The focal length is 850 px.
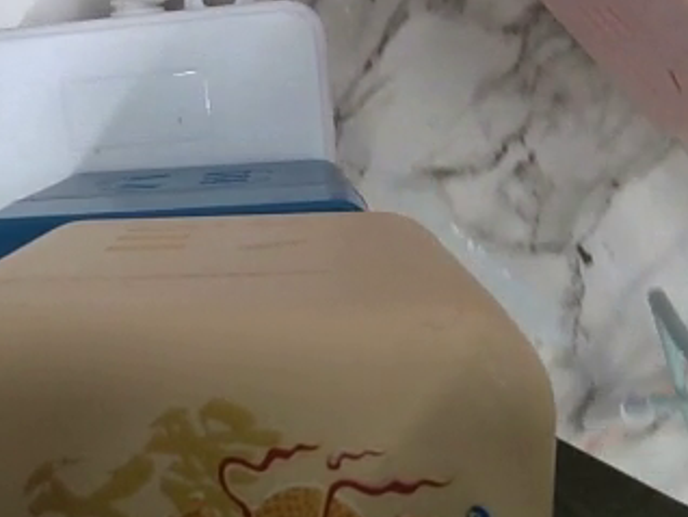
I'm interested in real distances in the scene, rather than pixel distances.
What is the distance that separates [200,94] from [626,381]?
14.5 centimetres

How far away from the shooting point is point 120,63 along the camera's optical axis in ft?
0.539

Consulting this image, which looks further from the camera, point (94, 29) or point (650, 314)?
point (650, 314)

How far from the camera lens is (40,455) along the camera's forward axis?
0.214 feet

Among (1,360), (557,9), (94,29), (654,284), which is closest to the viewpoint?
(1,360)

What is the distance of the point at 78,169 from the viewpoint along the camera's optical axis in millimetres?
168

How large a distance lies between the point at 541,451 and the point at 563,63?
0.163 m

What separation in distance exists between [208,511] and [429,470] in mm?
18

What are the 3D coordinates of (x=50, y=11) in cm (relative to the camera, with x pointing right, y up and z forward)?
(-7.1, 6.0, 19.9)

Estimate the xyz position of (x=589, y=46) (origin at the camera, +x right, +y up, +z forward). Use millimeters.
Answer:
(56, 49, 201)

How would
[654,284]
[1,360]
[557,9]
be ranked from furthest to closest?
[654,284] > [557,9] > [1,360]

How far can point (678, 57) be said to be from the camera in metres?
0.154

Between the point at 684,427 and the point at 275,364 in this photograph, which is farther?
the point at 684,427

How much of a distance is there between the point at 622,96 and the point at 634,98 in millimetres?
18

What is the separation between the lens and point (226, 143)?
168mm

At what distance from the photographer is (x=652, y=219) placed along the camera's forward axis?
0.228 meters

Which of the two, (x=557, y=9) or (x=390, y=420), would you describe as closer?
(x=390, y=420)

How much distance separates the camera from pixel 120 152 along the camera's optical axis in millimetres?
167

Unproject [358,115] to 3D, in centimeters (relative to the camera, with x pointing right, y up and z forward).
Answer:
(0.3, 3.5, 21.3)

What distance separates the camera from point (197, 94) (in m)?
0.166

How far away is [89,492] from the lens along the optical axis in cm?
6.5

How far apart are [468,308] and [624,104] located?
0.166 metres
